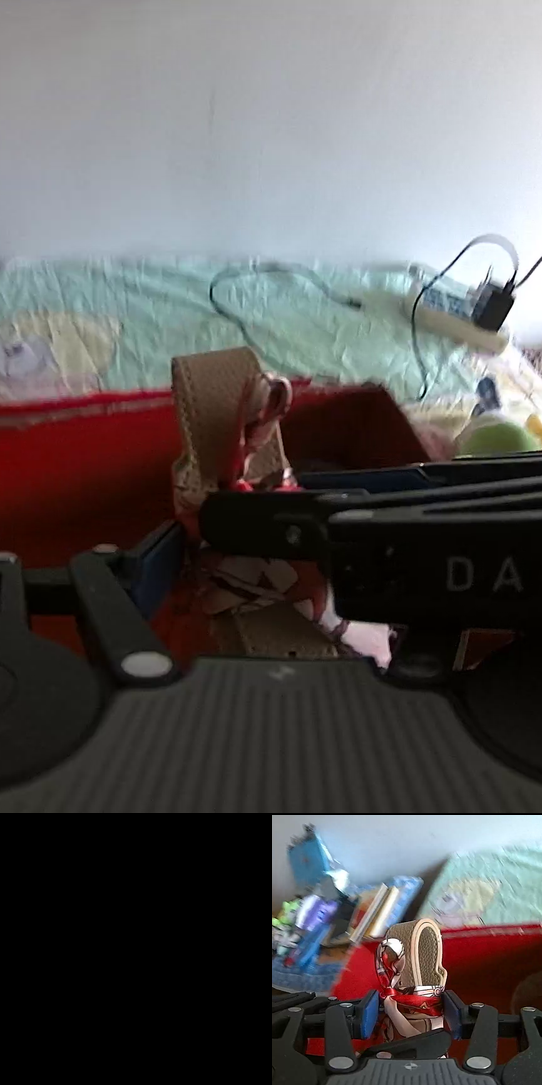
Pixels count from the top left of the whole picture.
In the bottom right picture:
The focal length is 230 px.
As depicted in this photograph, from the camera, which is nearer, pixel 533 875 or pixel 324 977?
pixel 533 875

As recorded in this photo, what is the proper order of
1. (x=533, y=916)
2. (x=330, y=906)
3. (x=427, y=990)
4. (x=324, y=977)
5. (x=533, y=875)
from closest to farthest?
(x=427, y=990), (x=533, y=916), (x=533, y=875), (x=324, y=977), (x=330, y=906)

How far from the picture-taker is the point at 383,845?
632 millimetres

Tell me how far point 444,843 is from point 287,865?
2.298 feet

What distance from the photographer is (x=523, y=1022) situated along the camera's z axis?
0.075m

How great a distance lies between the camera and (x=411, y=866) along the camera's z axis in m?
0.657

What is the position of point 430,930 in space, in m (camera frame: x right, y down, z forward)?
(0.013, -0.011, 0.131)

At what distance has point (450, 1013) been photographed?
0.107m

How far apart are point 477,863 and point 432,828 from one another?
0.147 metres

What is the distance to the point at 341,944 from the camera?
0.545 meters

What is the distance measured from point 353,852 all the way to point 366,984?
54.6 centimetres

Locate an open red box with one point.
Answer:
[505,959]

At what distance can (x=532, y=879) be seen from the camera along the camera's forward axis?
0.383 metres

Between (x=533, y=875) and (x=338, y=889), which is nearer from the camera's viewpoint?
(x=533, y=875)

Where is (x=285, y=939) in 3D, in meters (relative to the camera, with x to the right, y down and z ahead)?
(-0.420, -0.032, 0.740)

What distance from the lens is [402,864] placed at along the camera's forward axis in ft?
2.177

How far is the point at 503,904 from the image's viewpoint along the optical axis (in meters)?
0.385

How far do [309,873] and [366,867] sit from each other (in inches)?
8.49
